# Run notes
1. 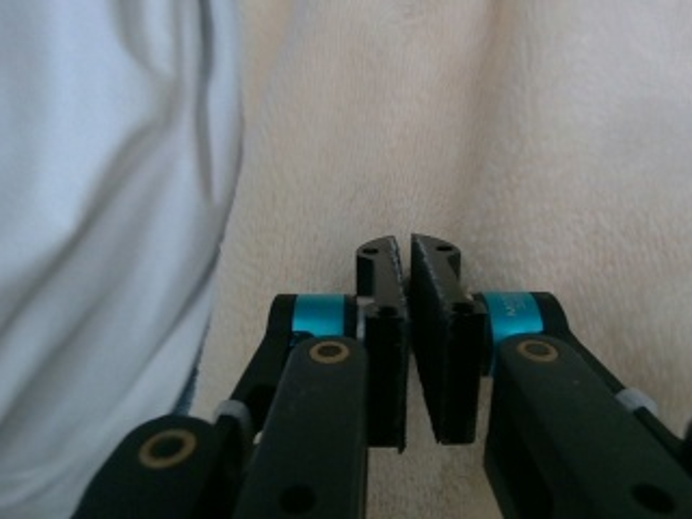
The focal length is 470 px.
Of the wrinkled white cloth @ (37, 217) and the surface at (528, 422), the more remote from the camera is the wrinkled white cloth @ (37, 217).
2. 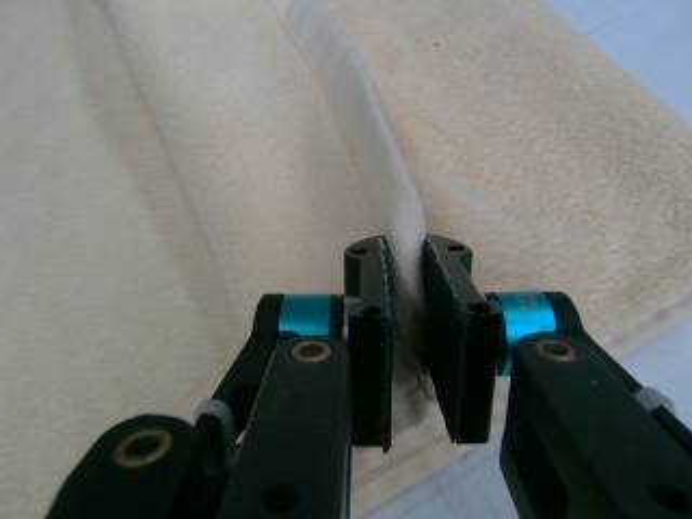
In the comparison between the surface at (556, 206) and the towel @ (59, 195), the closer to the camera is the surface at (556, 206).
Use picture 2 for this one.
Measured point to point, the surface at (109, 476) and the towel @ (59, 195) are 6.9 inches apart.
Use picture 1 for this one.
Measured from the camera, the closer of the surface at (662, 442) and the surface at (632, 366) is the surface at (662, 442).
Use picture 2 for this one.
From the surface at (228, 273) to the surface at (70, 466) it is 3.0 inches.
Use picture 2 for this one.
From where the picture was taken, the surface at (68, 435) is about 5.9 inches away.
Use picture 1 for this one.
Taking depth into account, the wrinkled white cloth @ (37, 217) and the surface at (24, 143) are 1.0 inches apart.
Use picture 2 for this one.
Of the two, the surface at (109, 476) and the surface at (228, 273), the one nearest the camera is the surface at (109, 476).
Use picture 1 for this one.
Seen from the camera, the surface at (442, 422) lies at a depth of 3.3 inches.
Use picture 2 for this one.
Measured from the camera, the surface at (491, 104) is 7.3 inches away.
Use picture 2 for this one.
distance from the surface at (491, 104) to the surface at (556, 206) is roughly 2.0 inches
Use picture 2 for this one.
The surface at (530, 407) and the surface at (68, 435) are 5.8 inches apart.
